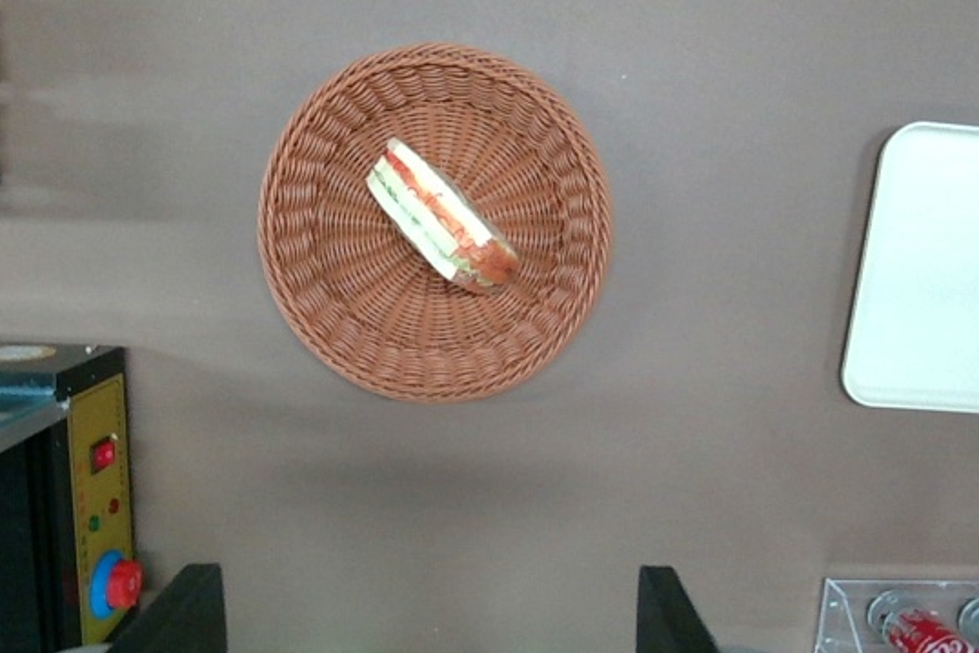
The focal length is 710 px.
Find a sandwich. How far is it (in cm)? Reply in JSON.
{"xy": [443, 221], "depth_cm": 53.4}
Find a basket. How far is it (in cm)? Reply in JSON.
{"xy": [339, 308], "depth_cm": 63.2}
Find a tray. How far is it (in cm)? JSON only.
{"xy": [974, 270], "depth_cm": 66.3}
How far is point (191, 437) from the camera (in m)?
0.666
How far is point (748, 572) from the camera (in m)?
0.719
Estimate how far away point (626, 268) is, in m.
0.652
